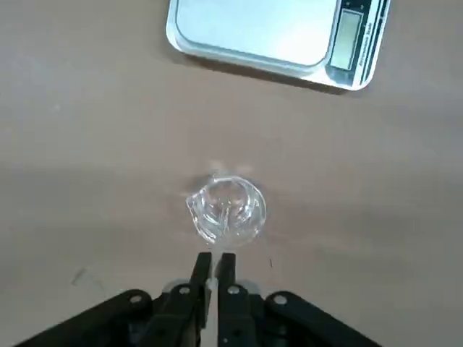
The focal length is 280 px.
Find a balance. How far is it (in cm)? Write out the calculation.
Pixel: (260, 28)
Edge pixels: (171, 45), (380, 45)
Apparent span = 380 − 171 = 209 px
Real span ≈ 20.2 cm
Distance = focal length × real span ÷ apparent span = 280 × 20.2 ÷ 209 = 27.1 cm
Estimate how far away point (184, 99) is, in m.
0.282
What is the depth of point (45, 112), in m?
0.273
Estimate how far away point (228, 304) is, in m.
0.099
